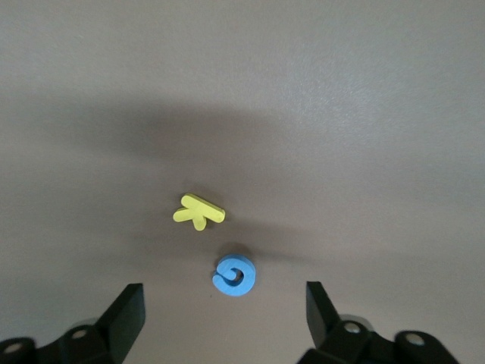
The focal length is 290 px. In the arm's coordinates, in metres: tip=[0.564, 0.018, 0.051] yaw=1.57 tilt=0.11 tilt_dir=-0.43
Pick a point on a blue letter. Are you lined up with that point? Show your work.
Blue letter: pixel (233, 275)
Spot straight below the gripper: (232, 244)
Gap right in the image ~ 0.000 m
Gap up in the image ~ -0.023 m
Image right, in the arm's axes = (cos(yaw), sin(yaw)) = (cos(1.57), sin(1.57)) = (0.001, 1.000)
Image up, in the arm's axes = (-sin(yaw), cos(yaw)) = (-1.000, 0.001)
Move = gap right * image right + gap up * image up = 0.000 * (0.001, 1.000) + (-0.023) * (-1.000, 0.001) = (0.023, 0.000) m
Goal = tip + move = (0.564, 0.018) + (0.023, 0.000) = (0.587, 0.018) m
Distance to move = sqrt(0.023**2 + 0.000**2) = 0.023 m
Lined up (within 0.02 m)? 0.023 >= 0.02, so no
